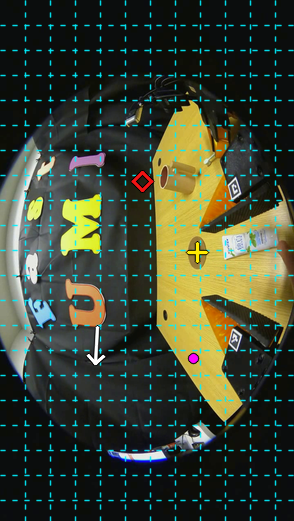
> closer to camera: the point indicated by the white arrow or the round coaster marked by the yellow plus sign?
round coaster marked by the yellow plus sign
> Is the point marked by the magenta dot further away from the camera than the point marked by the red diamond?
no
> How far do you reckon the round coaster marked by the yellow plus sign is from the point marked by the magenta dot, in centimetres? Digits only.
32.9
